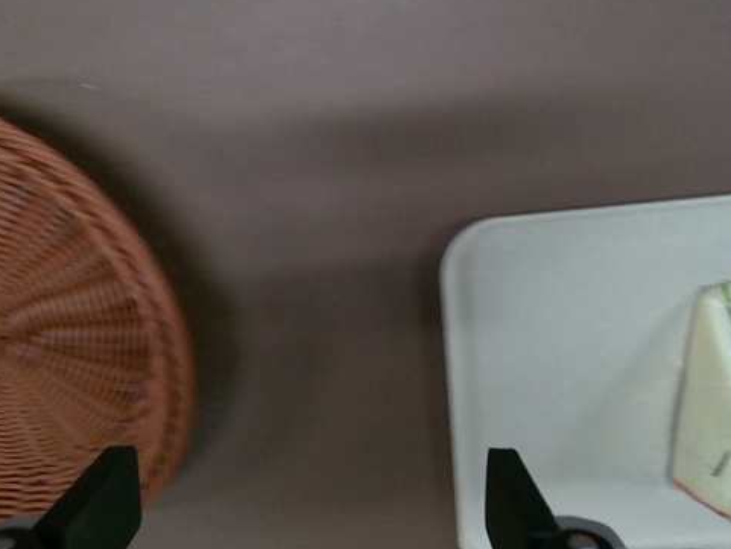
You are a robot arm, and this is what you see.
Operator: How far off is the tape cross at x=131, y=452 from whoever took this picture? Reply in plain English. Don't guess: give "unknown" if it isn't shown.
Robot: unknown
